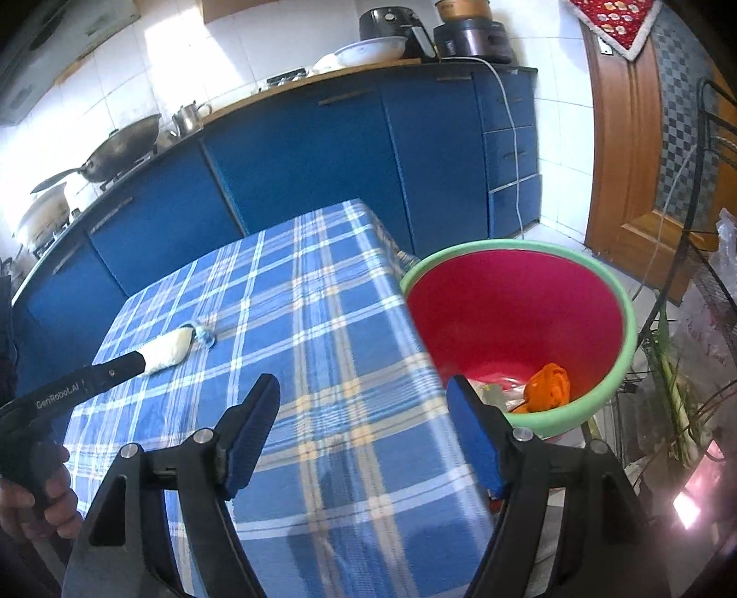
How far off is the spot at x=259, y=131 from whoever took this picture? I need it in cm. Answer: 54cm
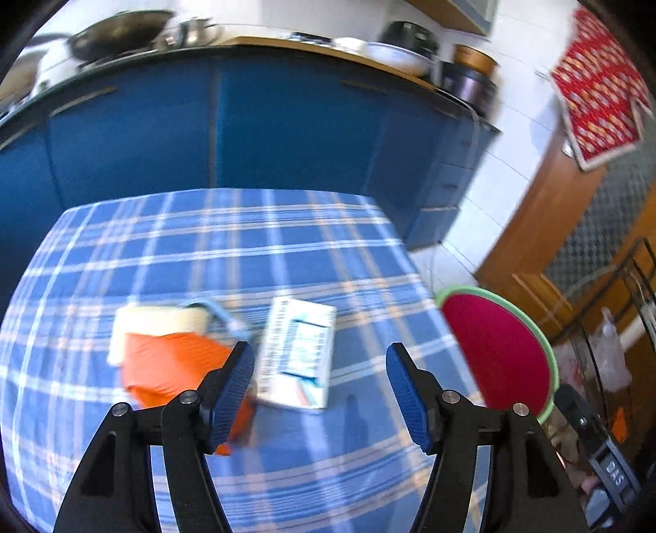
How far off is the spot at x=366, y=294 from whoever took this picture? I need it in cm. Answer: 26cm
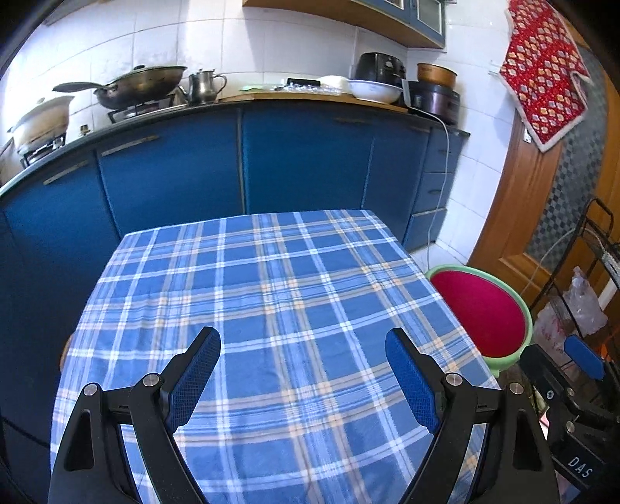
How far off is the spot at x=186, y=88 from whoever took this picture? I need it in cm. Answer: 70cm
